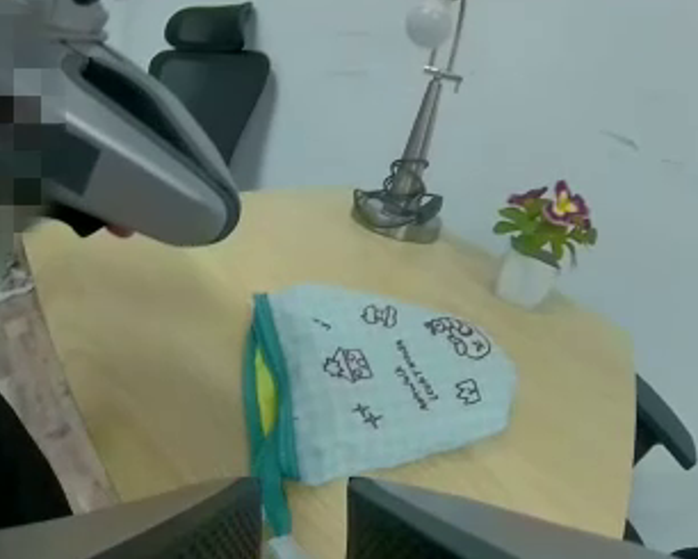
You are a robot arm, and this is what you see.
Looking at this photo, what's the depth of the pale teal pouch located at (x=386, y=382)? [metres] Use a full sentence.
Answer:
The pale teal pouch located at (x=386, y=382) appears at a camera distance of 0.203 m.
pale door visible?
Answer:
no
